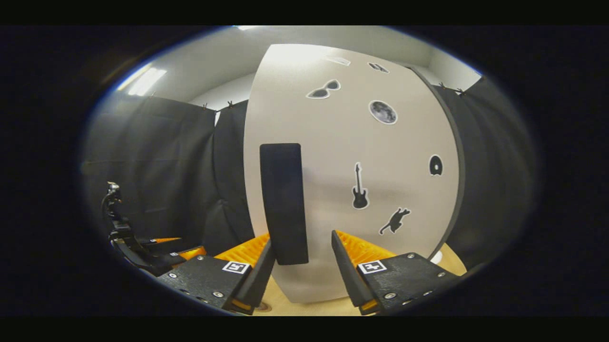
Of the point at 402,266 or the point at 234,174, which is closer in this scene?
the point at 402,266

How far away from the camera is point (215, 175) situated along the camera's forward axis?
94.5 centimetres

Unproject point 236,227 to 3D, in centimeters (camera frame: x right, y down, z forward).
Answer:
(-48.7, 42.0, 93.1)

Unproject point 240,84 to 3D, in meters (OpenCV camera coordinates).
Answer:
(-0.924, -1.468, 1.647)

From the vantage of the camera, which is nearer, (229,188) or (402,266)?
(402,266)

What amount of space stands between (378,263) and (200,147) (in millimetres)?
1276

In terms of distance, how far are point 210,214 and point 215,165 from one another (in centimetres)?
42.0

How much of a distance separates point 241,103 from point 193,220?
113.8cm

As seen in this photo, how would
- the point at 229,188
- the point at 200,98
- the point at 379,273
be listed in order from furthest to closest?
the point at 200,98
the point at 229,188
the point at 379,273

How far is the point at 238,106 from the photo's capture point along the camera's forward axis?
100.6 centimetres

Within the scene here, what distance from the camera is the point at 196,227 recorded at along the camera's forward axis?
929mm

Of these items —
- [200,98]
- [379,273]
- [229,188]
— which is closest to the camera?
[379,273]

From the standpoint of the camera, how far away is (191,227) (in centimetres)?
92.3

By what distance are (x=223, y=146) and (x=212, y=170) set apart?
0.215m

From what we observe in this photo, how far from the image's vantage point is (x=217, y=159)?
95.3 cm

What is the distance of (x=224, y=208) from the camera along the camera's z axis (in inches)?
36.65

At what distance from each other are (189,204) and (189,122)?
789 millimetres

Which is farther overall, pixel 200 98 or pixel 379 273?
pixel 200 98

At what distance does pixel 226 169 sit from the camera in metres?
0.947

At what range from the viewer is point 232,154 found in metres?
0.958

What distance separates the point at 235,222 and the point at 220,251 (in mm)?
383

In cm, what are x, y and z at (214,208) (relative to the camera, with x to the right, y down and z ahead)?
(-66.2, 28.0, 93.5)

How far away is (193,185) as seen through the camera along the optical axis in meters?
0.935
